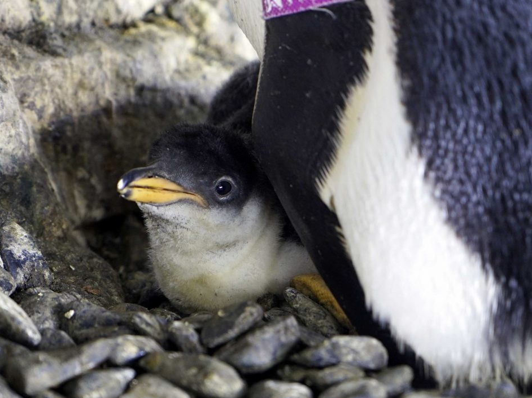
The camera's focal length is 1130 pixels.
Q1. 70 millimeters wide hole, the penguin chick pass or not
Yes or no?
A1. no

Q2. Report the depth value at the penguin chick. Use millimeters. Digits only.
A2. 556

